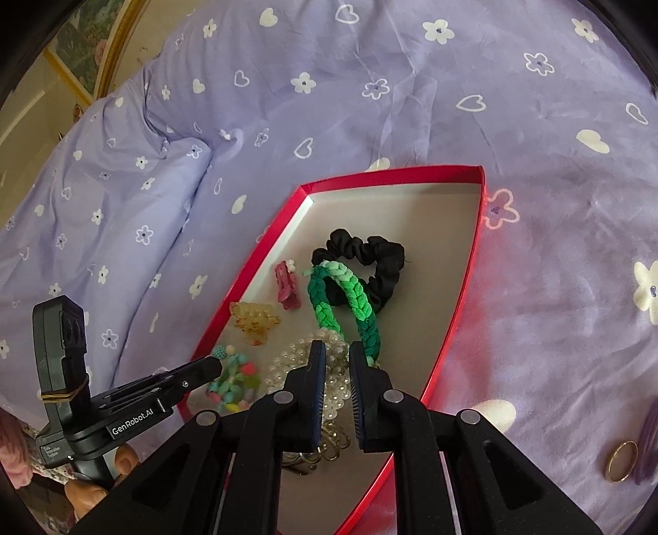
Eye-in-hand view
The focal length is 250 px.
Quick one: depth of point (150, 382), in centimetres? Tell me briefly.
Point (150, 382) is at a depth of 17.3 centimetres.
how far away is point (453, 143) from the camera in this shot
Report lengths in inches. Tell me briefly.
Point (453, 143) sits 8.0 inches from the camera.
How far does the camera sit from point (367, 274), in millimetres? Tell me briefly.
The z-distance from the camera to point (367, 274) is 186 millimetres.
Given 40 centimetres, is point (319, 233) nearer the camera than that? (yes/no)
yes
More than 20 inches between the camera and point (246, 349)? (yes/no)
no
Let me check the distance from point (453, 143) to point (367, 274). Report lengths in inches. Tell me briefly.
The real-world distance between point (453, 143) and point (367, 274) is approximately 6.4 inches.
